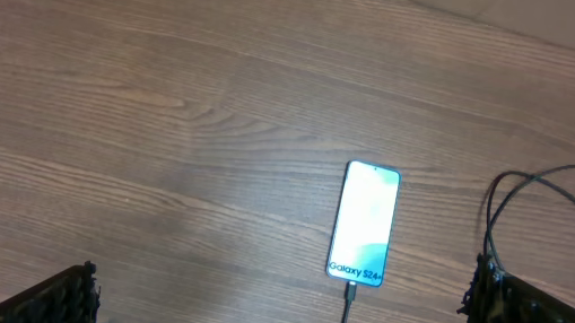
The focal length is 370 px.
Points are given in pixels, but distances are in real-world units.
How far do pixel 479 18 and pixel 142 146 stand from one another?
1.803ft

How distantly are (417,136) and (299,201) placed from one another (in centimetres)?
20.0

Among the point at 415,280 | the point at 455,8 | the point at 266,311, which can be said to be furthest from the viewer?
the point at 455,8

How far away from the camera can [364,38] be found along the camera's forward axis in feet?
1.82

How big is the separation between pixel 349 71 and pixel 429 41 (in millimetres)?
144

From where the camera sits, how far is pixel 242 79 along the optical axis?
511 millimetres

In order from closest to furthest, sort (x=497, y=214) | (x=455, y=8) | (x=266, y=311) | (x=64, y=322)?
1. (x=64, y=322)
2. (x=266, y=311)
3. (x=497, y=214)
4. (x=455, y=8)

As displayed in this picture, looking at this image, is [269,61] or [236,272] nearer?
[236,272]

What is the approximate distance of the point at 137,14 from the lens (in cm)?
50.3

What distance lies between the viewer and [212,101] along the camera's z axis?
49.8 cm

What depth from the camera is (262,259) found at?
47.1 centimetres

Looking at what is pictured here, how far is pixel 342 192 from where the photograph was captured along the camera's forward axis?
0.50 metres

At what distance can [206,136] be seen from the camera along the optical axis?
1.599 ft

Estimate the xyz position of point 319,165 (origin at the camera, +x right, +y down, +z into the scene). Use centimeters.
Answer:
(4.3, 0.5, 50.7)

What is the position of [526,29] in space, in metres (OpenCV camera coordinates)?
(0.382, -0.211, 0.595)

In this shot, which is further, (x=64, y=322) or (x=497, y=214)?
(x=497, y=214)

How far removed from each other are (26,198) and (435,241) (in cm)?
53.5

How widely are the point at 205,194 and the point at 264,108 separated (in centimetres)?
14.3

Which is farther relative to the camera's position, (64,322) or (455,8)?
(455,8)

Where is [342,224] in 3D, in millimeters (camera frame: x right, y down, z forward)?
(72, 83, 490)

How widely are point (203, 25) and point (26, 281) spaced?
39.9 cm

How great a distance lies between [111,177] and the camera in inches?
17.98

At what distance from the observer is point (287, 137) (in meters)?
0.51
